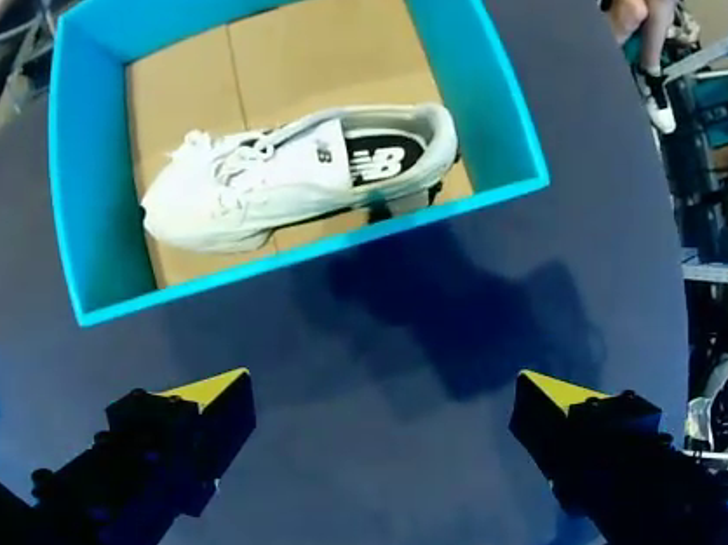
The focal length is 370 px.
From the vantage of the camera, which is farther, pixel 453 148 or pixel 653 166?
pixel 653 166

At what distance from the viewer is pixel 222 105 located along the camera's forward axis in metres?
0.345

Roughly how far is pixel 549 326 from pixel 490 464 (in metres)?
0.187

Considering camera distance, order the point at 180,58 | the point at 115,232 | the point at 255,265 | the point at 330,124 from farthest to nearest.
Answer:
1. the point at 180,58
2. the point at 115,232
3. the point at 330,124
4. the point at 255,265

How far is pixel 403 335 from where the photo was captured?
377 millimetres

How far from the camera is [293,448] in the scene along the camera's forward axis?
1.248ft

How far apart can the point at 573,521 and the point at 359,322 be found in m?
0.485

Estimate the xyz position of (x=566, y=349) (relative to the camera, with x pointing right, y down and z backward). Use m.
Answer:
(0.243, 0.097, -0.390)

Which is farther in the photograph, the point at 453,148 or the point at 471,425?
the point at 471,425

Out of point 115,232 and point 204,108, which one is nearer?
point 115,232

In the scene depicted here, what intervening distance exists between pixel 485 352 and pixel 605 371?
0.617ft

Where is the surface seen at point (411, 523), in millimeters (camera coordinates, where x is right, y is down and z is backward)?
(56, 330, -396)

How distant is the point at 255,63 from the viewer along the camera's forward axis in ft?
1.126

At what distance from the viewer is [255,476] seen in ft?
1.251

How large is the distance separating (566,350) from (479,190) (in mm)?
226

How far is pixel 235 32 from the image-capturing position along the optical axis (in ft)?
1.106

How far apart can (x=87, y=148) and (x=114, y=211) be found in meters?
0.068

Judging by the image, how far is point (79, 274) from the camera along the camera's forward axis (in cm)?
22.7

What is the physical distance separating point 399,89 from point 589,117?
0.825 ft

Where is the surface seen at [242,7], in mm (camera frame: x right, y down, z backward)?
(-142, -292, -317)

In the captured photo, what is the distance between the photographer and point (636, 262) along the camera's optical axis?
38.8cm

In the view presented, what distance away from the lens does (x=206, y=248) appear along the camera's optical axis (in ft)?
1.043

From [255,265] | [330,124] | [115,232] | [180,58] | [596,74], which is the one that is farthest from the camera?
[596,74]
